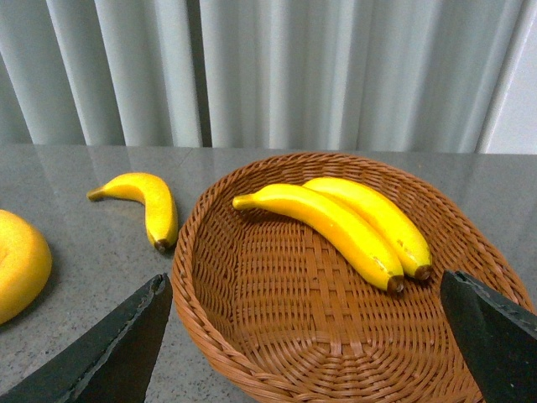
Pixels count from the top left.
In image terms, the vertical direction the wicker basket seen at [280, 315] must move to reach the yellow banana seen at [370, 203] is up.
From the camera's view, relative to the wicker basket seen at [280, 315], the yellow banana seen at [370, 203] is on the right.
